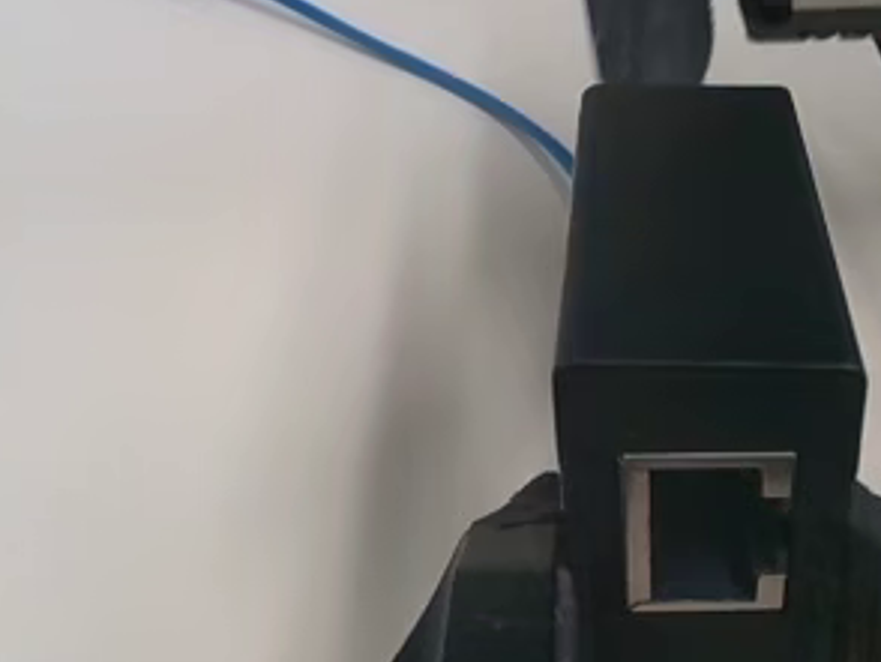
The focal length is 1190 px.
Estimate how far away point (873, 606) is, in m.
0.079
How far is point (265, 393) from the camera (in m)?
0.269
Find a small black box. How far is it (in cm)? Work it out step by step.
Pixel: (705, 339)
Endpoints: (564, 489), (849, 489)
Apparent size = 849 - 564 = 285 px
Actual size ≈ 1.9 cm
Distance = focal length · actual size / apparent size = 1190 · 1.9 / 285 = 7.9 cm
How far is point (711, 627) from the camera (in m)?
0.085
